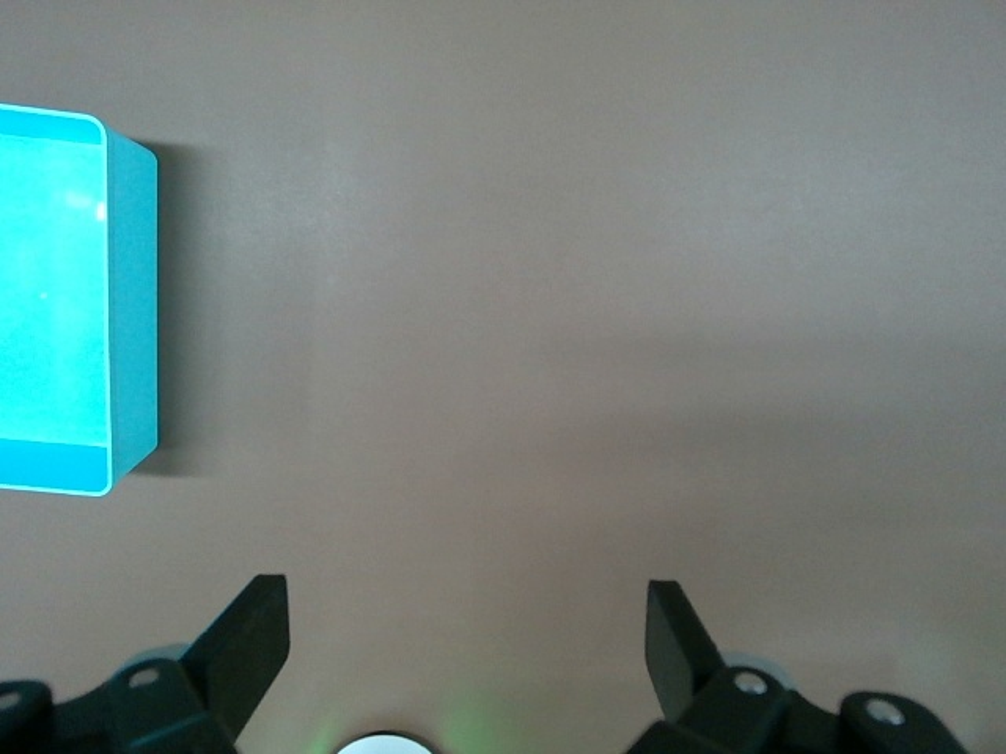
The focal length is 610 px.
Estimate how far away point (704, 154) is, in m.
0.61
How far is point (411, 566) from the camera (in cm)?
67.5
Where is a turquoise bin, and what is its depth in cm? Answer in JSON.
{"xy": [79, 184], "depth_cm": 58.0}
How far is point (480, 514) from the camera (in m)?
0.67
